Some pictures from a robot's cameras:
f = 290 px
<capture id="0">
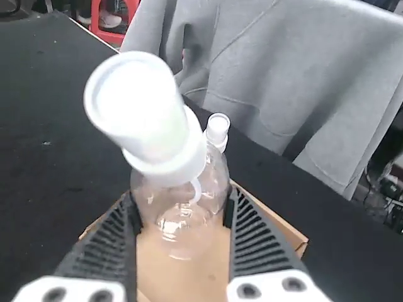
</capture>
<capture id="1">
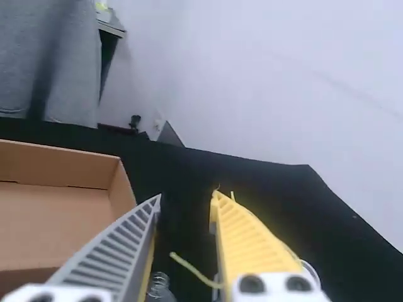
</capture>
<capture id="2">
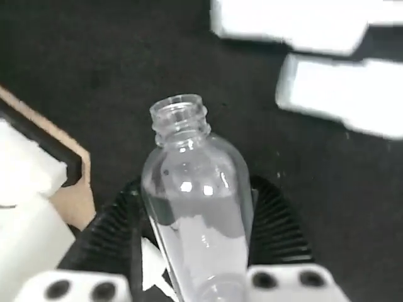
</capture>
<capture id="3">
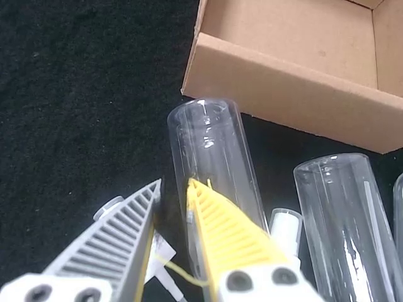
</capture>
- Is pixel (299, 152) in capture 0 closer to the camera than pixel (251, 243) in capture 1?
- no
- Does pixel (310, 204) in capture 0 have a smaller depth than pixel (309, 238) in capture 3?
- no
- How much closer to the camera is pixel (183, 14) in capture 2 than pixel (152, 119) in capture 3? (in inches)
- 3 inches
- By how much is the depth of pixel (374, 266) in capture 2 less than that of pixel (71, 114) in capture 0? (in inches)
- 10 inches
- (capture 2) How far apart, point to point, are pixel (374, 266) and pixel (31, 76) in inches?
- approx. 8 inches
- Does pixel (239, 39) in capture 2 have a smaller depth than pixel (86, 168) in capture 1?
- yes
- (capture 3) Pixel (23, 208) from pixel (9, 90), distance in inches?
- approx. 3 inches
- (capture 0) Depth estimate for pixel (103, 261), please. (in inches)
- approx. 3 inches
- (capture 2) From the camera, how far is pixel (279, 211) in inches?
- approx. 4 inches
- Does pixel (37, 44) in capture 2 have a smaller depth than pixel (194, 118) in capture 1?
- yes
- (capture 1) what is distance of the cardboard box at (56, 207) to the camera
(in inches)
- approx. 13 inches
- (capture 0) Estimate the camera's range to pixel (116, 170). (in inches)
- approx. 14 inches
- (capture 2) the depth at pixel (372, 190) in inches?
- approx. 5 inches
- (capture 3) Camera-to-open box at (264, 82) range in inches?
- approx. 6 inches
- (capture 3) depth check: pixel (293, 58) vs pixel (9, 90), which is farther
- pixel (293, 58)
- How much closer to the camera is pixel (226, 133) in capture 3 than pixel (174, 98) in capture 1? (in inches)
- 44 inches
